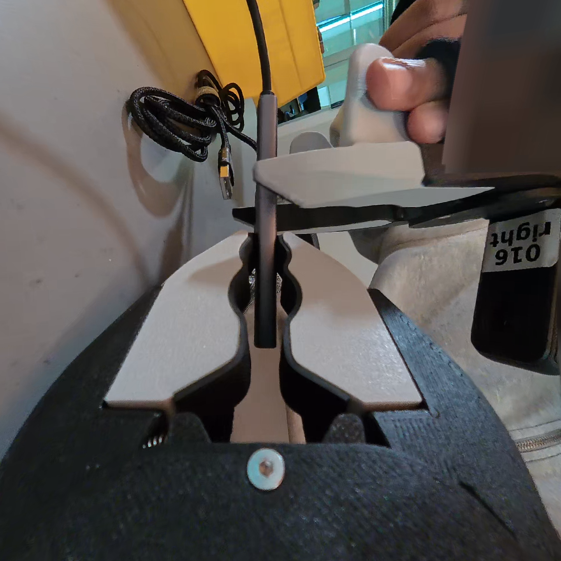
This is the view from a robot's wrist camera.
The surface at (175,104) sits 15.7 cm from the camera.
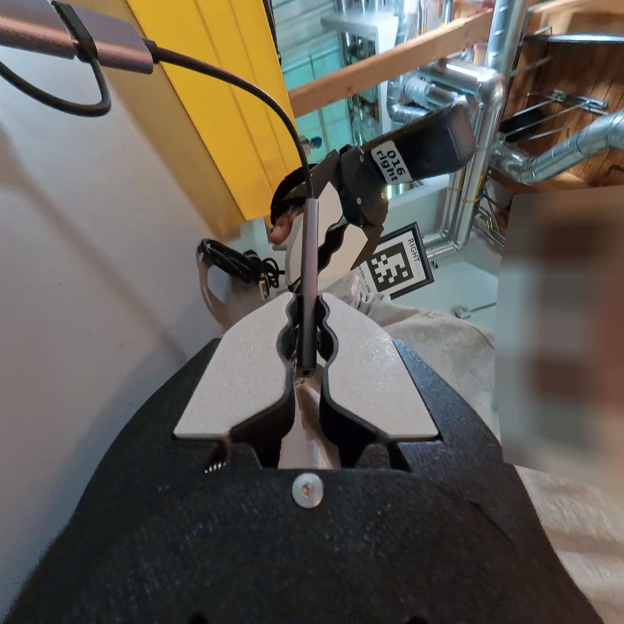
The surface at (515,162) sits 227.9 cm from the camera.
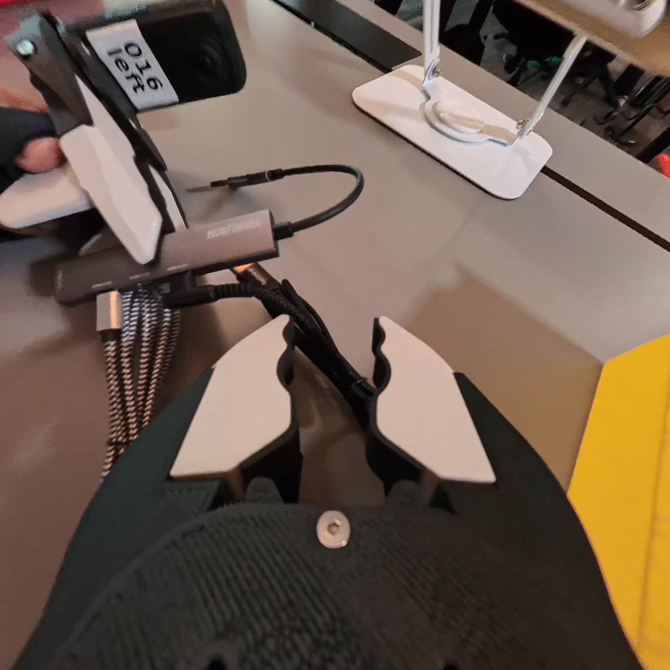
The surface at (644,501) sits 12.8 cm from the camera.
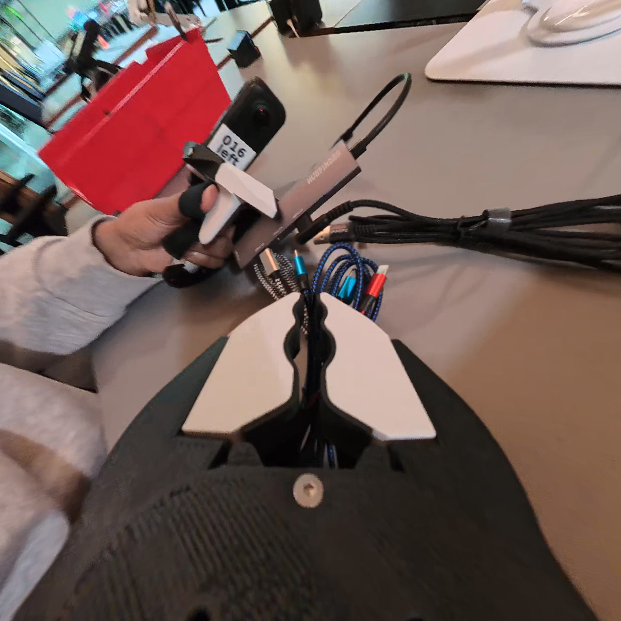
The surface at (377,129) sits 14.3 cm from the camera.
